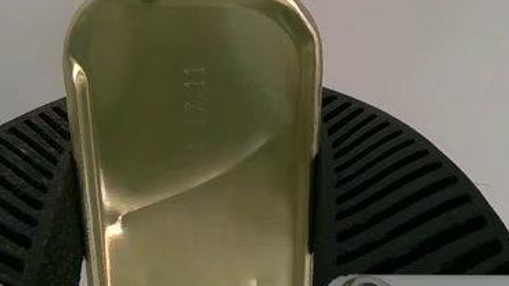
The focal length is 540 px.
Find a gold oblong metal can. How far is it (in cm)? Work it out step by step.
Location: (194, 49)
Opposite edges: (78, 163), (310, 163)
Apparent size = 310 − 78 = 232 px
Physical size ≈ 4.6 cm
Distance = focal length × physical size ÷ apparent size = 540 × 4.6 ÷ 232 = 10.7 cm
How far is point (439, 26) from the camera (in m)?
0.244
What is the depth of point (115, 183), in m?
0.107
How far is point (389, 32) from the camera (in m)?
0.245
